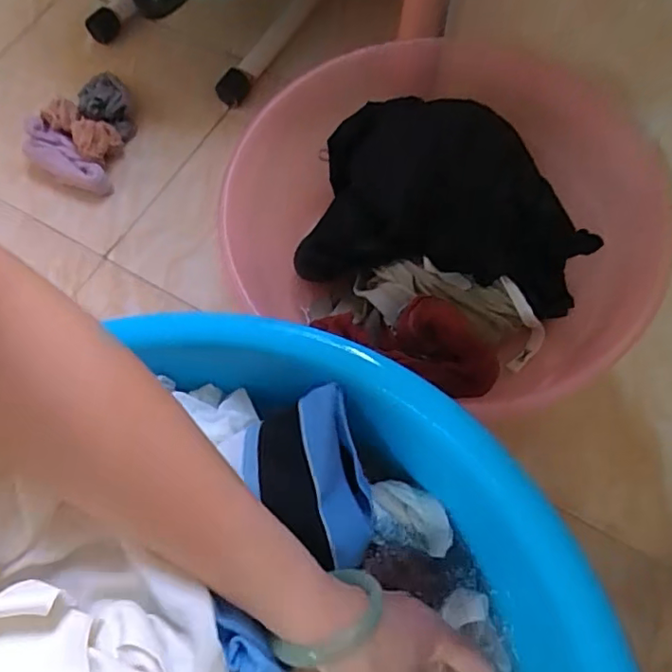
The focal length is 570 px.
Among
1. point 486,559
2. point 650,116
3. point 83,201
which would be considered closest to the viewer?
point 486,559

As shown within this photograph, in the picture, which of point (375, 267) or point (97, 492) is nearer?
point (97, 492)

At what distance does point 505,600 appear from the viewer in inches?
14.66

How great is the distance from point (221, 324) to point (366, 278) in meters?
0.183

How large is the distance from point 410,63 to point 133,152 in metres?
0.327

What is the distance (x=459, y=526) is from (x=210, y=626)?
17.6cm

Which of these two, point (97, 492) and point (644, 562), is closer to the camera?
point (97, 492)

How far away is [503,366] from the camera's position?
0.529 m

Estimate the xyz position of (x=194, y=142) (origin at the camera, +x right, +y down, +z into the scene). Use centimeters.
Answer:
(-16.0, -21.8, 64.5)

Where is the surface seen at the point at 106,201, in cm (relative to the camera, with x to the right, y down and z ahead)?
(-24.8, -14.6, 61.8)

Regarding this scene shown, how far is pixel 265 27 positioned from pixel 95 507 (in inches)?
25.52

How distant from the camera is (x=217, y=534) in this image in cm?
26.6

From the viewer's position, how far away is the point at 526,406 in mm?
391

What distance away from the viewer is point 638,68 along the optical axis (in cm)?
50.4

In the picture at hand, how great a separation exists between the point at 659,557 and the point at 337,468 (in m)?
0.301

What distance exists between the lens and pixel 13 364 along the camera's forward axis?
0.743ft

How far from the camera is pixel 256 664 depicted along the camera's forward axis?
0.299 metres

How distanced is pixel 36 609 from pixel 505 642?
0.276m

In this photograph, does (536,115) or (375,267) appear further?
(536,115)

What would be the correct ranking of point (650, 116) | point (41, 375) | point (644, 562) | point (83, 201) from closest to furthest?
point (41, 375), point (644, 562), point (650, 116), point (83, 201)

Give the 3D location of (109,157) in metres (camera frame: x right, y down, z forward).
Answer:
(-0.250, -0.197, 0.630)

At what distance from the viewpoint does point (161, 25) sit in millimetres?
717

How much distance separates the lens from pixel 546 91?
1.821 ft
